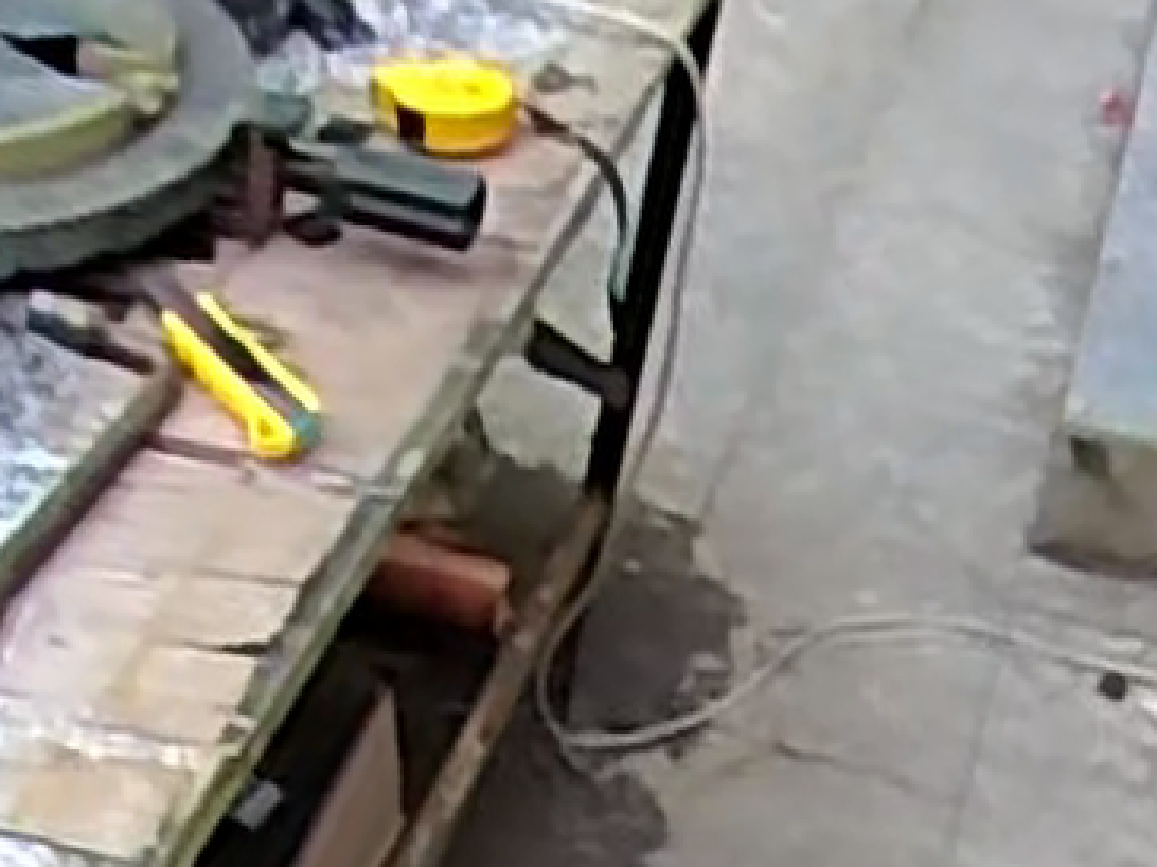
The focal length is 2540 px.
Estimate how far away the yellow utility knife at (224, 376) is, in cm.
122.7
